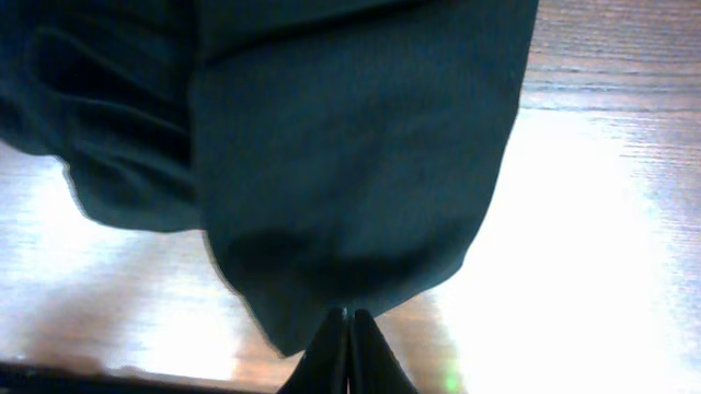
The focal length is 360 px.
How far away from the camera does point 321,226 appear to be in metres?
0.22

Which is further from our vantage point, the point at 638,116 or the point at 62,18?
the point at 638,116

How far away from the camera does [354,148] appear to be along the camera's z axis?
19.8 centimetres

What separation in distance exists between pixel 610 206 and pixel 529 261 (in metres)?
0.06

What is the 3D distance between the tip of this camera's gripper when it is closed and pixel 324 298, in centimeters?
15.0

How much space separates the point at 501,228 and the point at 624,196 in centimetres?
7.5

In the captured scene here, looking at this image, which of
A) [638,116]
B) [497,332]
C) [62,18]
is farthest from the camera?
[497,332]

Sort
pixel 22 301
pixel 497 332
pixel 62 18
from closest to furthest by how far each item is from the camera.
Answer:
pixel 62 18, pixel 497 332, pixel 22 301

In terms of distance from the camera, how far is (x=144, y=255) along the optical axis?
0.28m

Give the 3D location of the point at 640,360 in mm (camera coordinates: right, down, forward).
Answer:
(242, 137, 291)

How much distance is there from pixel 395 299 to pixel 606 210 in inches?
5.78

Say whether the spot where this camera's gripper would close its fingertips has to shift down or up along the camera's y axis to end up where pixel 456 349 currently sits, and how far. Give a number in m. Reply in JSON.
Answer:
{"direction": "down", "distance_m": 0.098}

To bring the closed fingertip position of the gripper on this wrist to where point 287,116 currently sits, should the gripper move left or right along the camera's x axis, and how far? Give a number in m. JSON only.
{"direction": "left", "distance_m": 0.031}

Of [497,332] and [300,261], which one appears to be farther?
[497,332]

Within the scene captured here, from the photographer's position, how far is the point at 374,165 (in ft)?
0.67

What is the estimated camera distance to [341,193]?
0.21 m

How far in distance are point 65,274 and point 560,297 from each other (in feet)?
1.34

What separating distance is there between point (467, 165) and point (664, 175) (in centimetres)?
12.0

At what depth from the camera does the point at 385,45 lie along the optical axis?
16.8 centimetres

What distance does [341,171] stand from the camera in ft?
0.67

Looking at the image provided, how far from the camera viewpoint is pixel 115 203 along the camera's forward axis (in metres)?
0.21

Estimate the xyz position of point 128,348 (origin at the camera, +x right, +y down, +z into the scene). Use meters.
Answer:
(-0.219, 0.153, 0.353)

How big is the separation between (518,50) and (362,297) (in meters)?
0.17

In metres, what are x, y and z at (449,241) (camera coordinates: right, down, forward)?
(0.066, 0.029, 0.228)

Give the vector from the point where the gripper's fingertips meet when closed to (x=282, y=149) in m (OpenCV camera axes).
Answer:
(-0.036, -0.060, 0.101)

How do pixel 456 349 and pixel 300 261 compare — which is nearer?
pixel 300 261

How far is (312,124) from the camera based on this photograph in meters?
0.19
